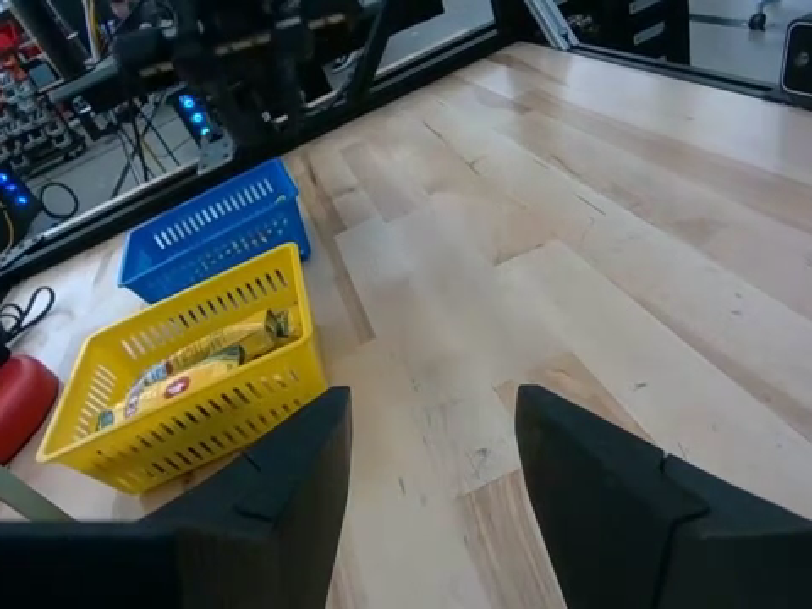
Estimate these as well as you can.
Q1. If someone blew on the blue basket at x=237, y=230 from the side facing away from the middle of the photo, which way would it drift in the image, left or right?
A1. Right

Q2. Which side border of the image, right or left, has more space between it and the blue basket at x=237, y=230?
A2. Right

